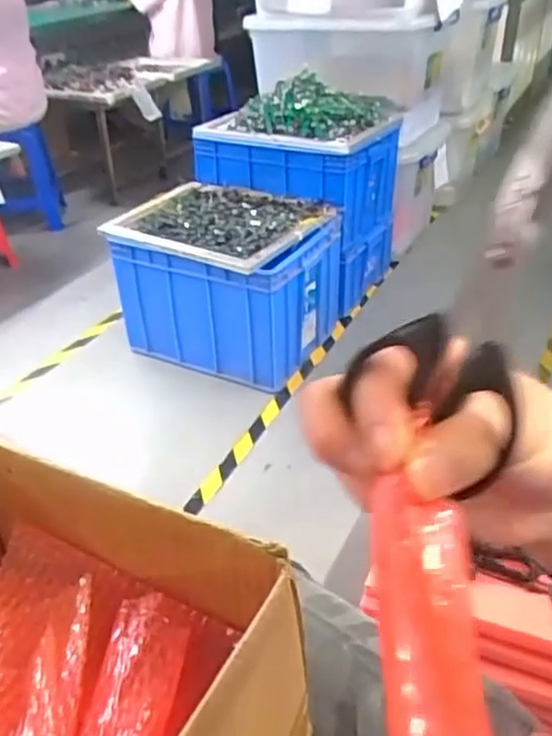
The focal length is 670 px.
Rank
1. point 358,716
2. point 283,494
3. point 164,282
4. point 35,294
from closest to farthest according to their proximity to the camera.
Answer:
point 358,716 → point 283,494 → point 164,282 → point 35,294

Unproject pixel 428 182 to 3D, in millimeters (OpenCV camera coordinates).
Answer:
(535, -653, 2381)

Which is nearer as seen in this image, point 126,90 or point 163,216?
point 163,216

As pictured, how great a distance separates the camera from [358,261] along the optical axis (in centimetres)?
205.7

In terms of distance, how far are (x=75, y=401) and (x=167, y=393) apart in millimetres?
255

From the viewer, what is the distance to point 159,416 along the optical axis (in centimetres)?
181.0

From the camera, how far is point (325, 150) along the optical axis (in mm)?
1831

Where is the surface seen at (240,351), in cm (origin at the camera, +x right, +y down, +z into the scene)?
(-9.3, -4.4, 175.1)

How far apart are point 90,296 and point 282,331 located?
784 millimetres

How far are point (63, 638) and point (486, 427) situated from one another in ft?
1.026

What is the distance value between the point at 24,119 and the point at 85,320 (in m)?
0.840

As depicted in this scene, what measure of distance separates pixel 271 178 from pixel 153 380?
656 mm

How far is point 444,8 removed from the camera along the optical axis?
2.057m

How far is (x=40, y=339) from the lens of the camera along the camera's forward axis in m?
2.067

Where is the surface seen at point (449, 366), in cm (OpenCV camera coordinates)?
(5.9, -0.1, 23.3)

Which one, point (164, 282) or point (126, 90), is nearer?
point (164, 282)

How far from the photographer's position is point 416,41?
2.069m

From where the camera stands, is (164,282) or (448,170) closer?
(164,282)

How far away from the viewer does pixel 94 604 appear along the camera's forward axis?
1.383ft

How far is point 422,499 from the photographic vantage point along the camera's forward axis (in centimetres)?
21.5

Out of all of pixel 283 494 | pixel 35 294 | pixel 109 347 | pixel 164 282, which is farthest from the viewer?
pixel 35 294

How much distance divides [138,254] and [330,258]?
20.03 inches

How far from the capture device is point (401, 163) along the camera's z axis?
2.140 m
